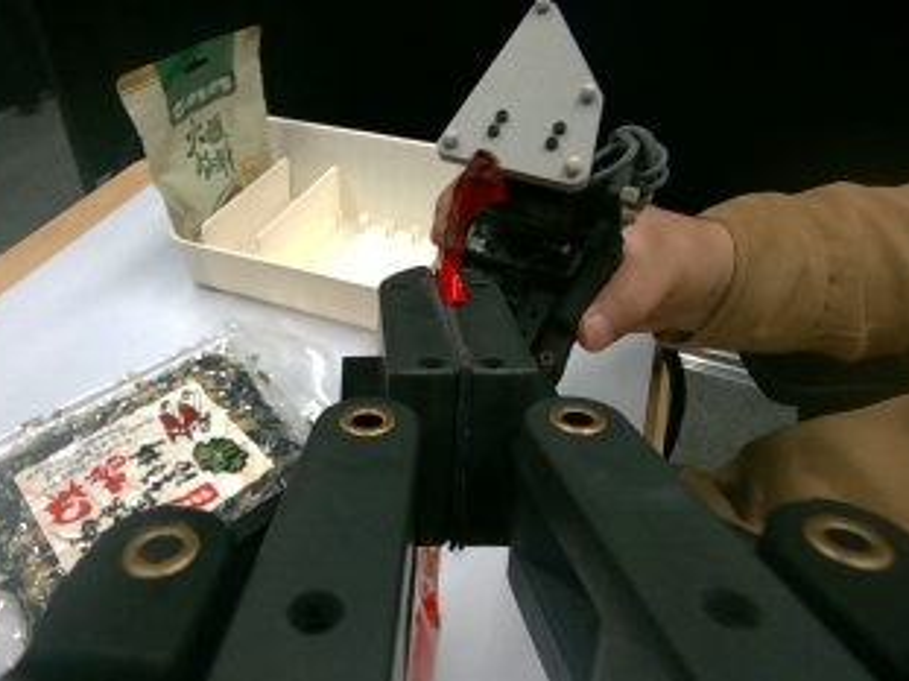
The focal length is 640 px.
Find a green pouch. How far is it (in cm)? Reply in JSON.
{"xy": [206, 124], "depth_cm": 49.2}
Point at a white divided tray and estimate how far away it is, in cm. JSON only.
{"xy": [328, 220], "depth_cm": 55.5}
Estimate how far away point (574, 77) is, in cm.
22.7
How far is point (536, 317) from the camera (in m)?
0.25
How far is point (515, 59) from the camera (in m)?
0.23
